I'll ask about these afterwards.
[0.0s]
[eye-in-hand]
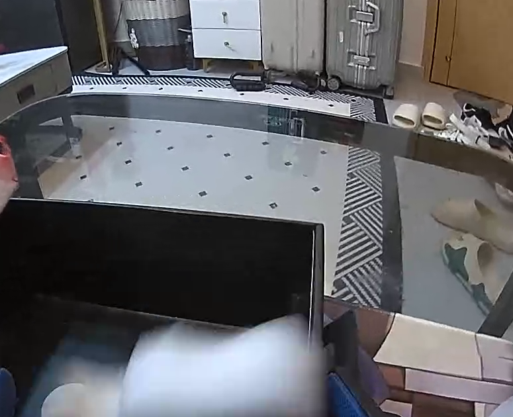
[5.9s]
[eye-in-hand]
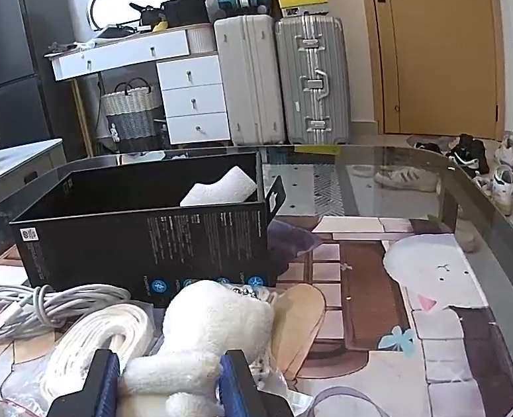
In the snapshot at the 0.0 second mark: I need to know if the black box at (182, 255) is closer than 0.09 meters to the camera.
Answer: No.
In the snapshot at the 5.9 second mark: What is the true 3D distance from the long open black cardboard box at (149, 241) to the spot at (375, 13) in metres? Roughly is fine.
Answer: 2.49 meters.
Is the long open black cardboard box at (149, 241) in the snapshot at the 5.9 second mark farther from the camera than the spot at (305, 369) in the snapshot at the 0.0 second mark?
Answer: Yes.
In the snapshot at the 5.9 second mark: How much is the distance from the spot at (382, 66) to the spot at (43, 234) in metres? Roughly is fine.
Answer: 2.51 meters.
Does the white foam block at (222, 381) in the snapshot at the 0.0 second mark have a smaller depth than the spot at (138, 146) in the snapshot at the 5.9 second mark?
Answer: Yes.
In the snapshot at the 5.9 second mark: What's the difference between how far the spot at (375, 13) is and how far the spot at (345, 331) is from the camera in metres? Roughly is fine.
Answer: 2.01 meters.
